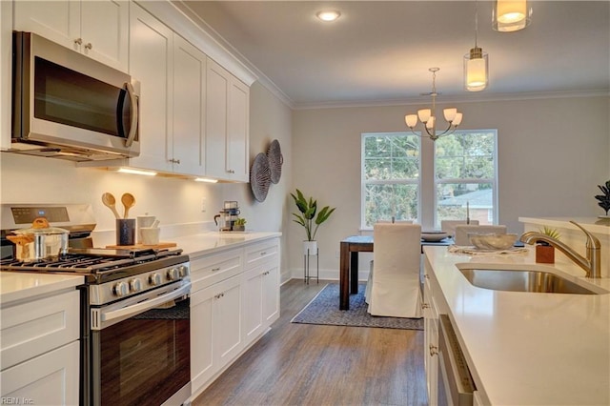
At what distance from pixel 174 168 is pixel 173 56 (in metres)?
0.72

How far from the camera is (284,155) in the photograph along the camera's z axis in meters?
6.15

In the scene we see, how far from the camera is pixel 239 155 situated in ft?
12.5

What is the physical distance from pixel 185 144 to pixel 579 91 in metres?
5.30

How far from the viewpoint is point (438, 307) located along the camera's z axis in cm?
159

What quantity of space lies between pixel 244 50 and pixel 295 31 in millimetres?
736

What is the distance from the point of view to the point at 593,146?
5.63m

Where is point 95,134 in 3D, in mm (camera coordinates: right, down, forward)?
(-994, -324, 2027)

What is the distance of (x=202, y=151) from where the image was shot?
312cm

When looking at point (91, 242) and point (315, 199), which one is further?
point (315, 199)

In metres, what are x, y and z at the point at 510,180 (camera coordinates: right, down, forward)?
(2.81, -0.31, 5.84)

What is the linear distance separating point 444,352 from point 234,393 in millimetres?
1782

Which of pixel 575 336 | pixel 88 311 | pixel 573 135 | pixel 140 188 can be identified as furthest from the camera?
pixel 573 135

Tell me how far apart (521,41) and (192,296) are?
356 cm

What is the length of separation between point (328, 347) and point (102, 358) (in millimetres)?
2096

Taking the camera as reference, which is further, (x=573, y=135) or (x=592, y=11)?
(x=573, y=135)

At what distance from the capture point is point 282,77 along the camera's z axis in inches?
199

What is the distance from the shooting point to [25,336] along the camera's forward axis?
136 cm

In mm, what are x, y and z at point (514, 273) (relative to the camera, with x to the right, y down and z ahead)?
(930, 311, 1896)

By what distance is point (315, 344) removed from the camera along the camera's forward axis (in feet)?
11.5

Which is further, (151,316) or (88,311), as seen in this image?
(151,316)

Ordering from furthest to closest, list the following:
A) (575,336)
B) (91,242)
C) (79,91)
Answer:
(91,242)
(79,91)
(575,336)

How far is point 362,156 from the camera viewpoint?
634 cm
